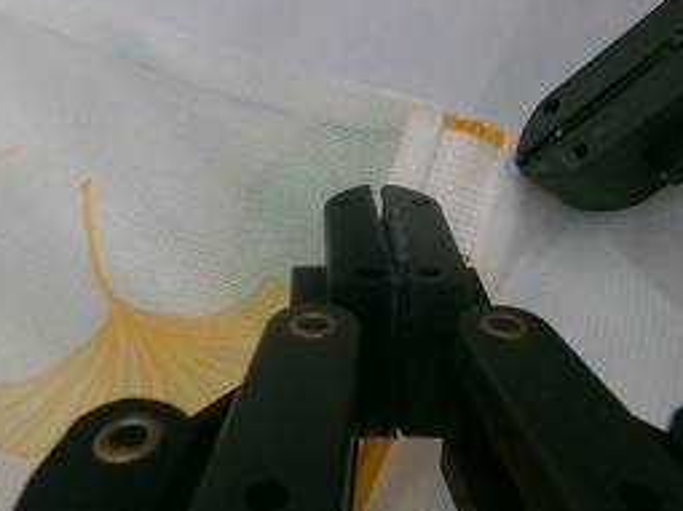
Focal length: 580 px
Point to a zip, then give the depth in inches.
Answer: No zip in view, so I can't say.
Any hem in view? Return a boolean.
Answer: True
